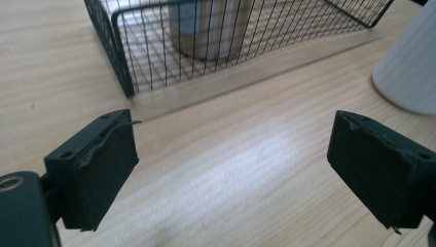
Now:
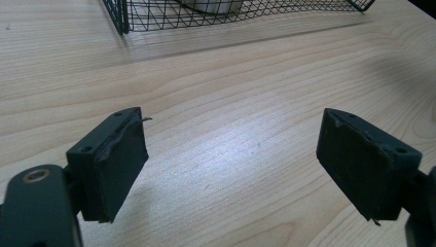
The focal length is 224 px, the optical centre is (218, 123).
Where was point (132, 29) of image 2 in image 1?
[137, 91]
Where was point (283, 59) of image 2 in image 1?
[288, 96]
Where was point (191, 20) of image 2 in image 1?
[193, 69]
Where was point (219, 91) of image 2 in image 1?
[224, 142]
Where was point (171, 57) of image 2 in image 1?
[176, 112]
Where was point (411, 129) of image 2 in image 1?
out of view
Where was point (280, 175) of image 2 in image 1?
[291, 230]
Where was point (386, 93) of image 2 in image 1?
[404, 118]
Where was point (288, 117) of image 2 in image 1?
[297, 162]
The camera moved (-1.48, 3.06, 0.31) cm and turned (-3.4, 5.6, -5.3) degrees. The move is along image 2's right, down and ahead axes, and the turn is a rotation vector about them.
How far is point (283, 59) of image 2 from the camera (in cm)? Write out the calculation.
In image 1: (288, 96)
Lens distortion: small
Without the rotation = (288, 96) rotated by (3.4, -5.6, 5.3) degrees = (268, 89)
Disparity in y = 89 - 59 = 30 px
Pixels from centre = 89 - 123 = -34 px
Depth = (focal length * move down - pixels from centre * move ahead) / disparity = (224 * 3.06 - (-34) * 0.31) / 30 = (685.44 - (-10.54)) / 30 = 695.98 / 30 = 23.2 cm
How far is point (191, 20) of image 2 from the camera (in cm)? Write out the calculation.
In image 1: (193, 69)
Lens distortion: small
Without the rotation = (193, 69) rotated by (3.4, -5.6, 5.3) degrees = (176, 51)
Disparity in y = 51 - 20 = 31 px
Pixels from centre = 51 - 123 = -72 px
Depth = (focal length * move down - pixels from centre * move ahead) / disparity = (224 * 3.06 - (-72) * 0.31) / 31 = (685.44 - (-22.32)) / 31 = 707.76 / 31 = 22.8 cm
